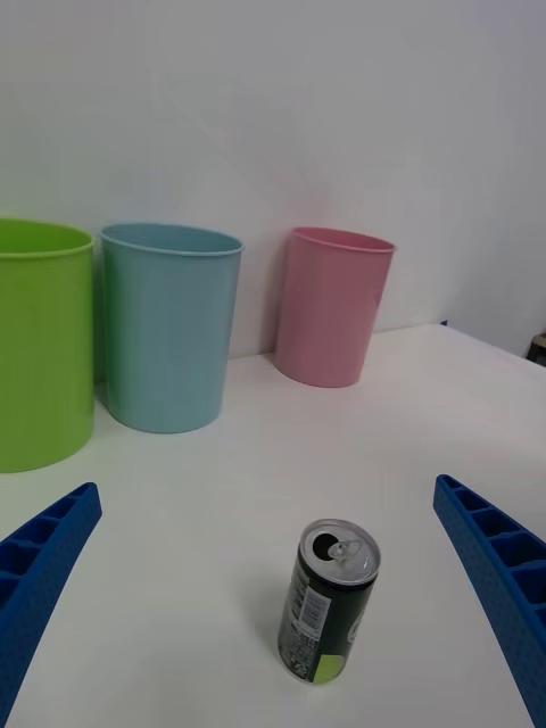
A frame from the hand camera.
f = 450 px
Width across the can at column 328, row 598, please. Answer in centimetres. 5.0cm
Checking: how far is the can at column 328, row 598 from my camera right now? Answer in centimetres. 26.9cm
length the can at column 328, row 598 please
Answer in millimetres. 114mm
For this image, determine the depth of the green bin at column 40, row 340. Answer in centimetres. 40.8cm
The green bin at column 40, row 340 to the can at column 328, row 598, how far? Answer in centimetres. 32.7cm
